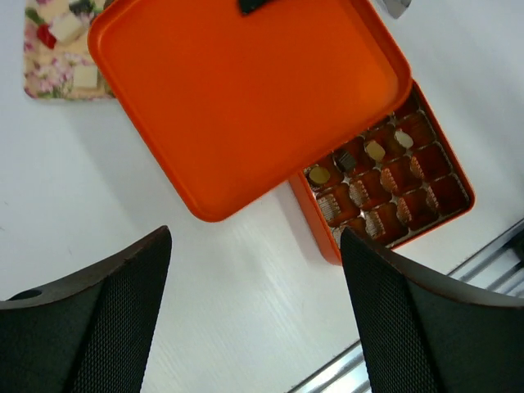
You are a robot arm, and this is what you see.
How much reach is still needed along the approach axis to get level with the floral tray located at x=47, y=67? Use centimetres. Just the number.
Answer:
29.5
Is the lid within 0.8 centimetres of the gripper's line of approach? True or false?
Answer:
false
how much to nudge the hand left or right for the floral tray
Use centimetres. Just the number. Positive means right.
Answer:
-25.9
I need the approach-axis distance from the fingertips to the lid. Use centimetres. Just the number.
Answer:
13.4
